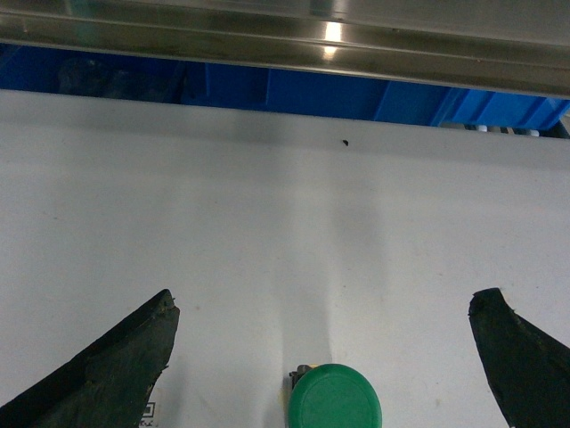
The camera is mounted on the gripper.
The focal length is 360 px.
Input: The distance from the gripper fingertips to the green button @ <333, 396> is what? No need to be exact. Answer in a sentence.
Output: That's about 56mm.
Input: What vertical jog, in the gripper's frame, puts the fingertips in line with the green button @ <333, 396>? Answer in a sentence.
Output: It's 55mm down.
